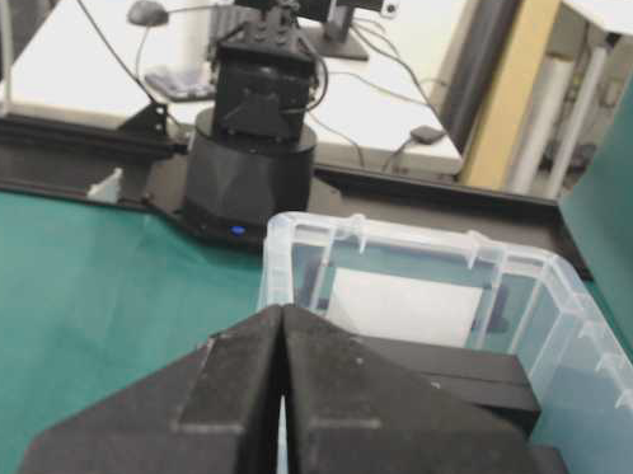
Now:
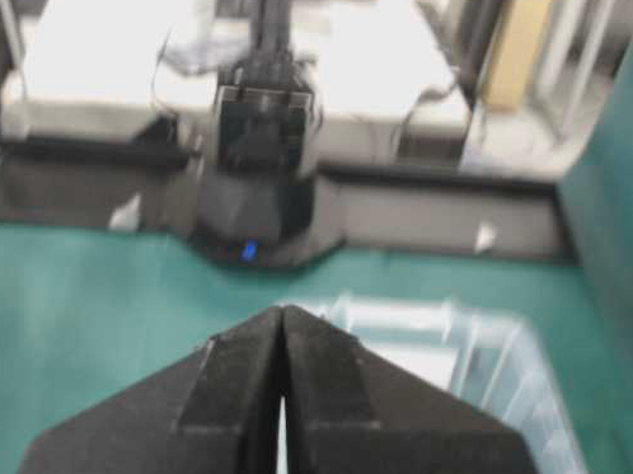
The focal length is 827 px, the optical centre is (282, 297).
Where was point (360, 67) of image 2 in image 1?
[351, 109]
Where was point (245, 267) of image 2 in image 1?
[234, 246]
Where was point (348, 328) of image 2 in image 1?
[362, 248]
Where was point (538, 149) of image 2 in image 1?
hidden
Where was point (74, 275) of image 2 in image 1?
[45, 237]
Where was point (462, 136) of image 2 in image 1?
[454, 174]
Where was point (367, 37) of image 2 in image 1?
[358, 88]
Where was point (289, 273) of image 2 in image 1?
hidden
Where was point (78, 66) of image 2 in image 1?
[64, 78]
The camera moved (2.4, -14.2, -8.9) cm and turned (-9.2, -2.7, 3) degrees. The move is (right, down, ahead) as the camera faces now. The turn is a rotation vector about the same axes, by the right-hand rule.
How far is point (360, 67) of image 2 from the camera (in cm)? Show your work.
Same point in image 1: (351, 109)
Lens distortion: small
Corrected for the turn = (351, 109) rotated by (9.2, 2.7, -3) degrees = (381, -43)
Parallax in y = -43 - 67 = -110 px
Pixels from centre = -43 - 297 = -340 px
Depth = (focal length × move down - pixels from centre × move ahead) / parallax = (827 × (-14.2) - (-340) × (-8.9)) / (-110) = (-11743.4 - 3026) / (-110) = -14769.4 / (-110) = 134.3 cm
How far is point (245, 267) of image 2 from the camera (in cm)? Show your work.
Same point in image 1: (234, 246)
Lens distortion: small
Corrected for the turn = (234, 246) rotated by (9.2, 2.7, -3) degrees = (266, 112)
Parallax in y = 112 - 267 = -155 px
Pixels from centre = 112 - 297 = -185 px
Depth = (focal length × move down - pixels from centre × move ahead) / parallax = (827 × (-14.2) - (-185) × (-8.9)) / (-155) = (-11743.4 - 1646.5) / (-155) = -13389.9 / (-155) = 86.4 cm
